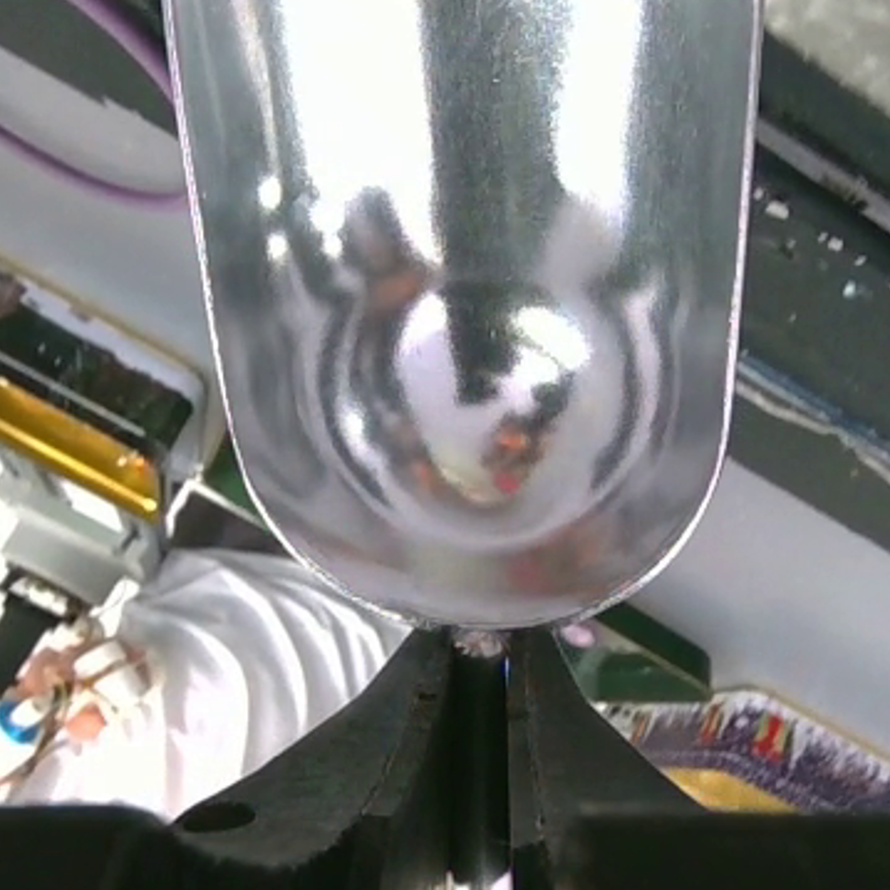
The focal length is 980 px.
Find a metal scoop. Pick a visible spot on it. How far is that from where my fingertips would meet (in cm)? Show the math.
Where the fingertips would meet: pixel (484, 634), depth ≈ 14.9 cm
Metal scoop: pixel (464, 135), depth ≈ 10.3 cm
Ahead = object depth - fingertip depth = 10.3 - 14.9 = -4.6 cm
Right of the fingertips ≈ 0.0 cm
Down from the fingertips ≈ -5.8 cm
Total distance = sqrt(ahead^2 + right^2 + down^2) = sqrt((-4.6)^2 + 0.0^2 + (-5.8)^2) = 7.4 cm
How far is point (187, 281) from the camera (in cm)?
42.4
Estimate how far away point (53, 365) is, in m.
0.494
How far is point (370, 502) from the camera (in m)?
0.116
